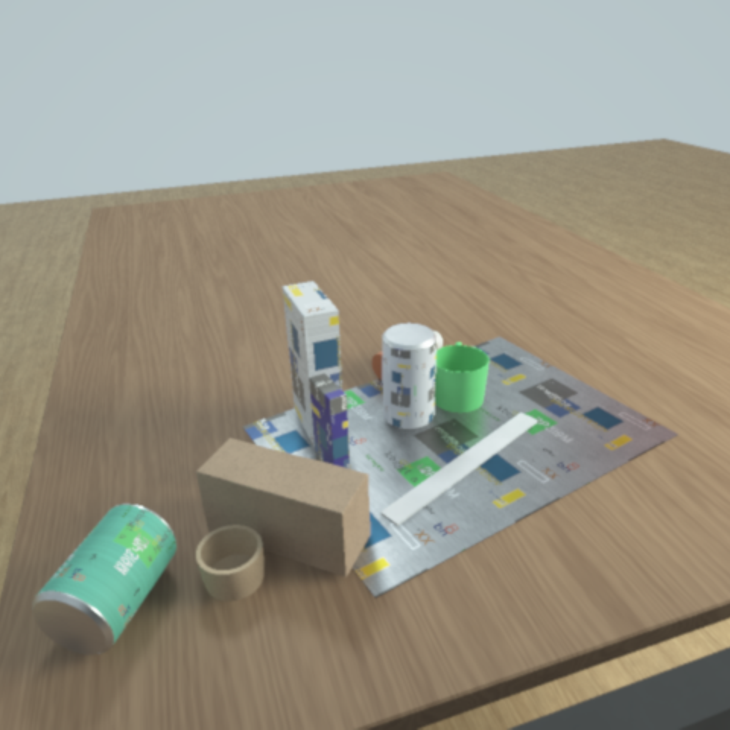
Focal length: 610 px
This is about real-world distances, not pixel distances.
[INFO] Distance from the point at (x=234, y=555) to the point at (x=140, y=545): 9.8 cm
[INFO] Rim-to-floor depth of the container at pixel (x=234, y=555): 3.3 cm
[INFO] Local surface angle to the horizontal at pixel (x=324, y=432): 90°
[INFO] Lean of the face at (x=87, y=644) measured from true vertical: 0°
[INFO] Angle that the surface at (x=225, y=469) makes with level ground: 0°
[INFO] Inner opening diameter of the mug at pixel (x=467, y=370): 7.3 cm
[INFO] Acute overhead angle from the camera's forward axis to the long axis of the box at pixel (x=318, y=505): 66°
